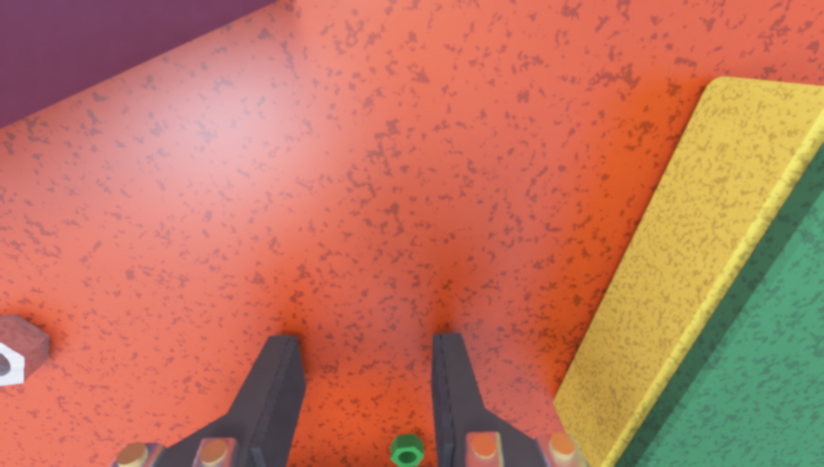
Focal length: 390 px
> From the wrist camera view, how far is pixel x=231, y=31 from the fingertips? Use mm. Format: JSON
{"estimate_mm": 86}
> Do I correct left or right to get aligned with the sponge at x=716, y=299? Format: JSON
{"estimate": "right"}
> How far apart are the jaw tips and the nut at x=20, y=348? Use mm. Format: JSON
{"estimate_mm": 87}
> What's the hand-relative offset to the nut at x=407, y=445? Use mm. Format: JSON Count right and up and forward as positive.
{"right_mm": 11, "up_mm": -36, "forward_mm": -1}
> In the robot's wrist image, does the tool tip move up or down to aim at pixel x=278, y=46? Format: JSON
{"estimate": "up"}
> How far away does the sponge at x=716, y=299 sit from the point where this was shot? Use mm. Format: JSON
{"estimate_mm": 74}
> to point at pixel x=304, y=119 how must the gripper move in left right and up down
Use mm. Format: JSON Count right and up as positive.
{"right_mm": -10, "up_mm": 66}
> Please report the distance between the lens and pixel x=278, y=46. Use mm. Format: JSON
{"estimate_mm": 78}
